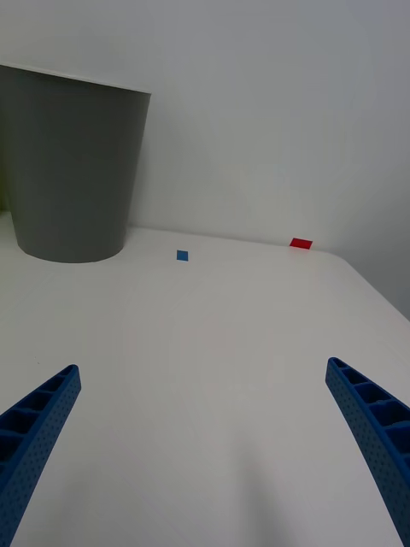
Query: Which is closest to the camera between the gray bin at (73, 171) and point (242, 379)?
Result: Point (242, 379).
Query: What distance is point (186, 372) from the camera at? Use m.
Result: 0.318m.
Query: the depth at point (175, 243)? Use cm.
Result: 61.3cm.
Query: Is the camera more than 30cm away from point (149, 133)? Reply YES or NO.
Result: YES.
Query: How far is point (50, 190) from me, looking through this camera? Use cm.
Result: 42.2cm.
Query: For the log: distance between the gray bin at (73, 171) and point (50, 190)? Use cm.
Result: 3.9cm.
